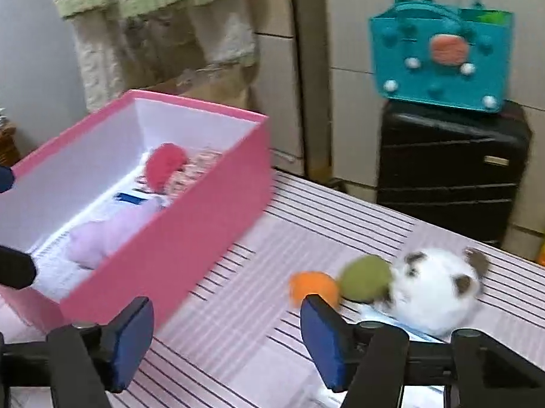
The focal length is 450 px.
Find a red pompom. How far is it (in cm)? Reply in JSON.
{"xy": [170, 157], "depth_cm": 51.9}
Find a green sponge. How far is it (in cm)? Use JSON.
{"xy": [366, 278], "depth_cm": 37.0}
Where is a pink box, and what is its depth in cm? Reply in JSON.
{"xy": [64, 176], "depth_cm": 51.2}
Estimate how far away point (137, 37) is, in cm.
162.0
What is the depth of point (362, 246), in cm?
44.6
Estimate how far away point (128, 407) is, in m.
0.336
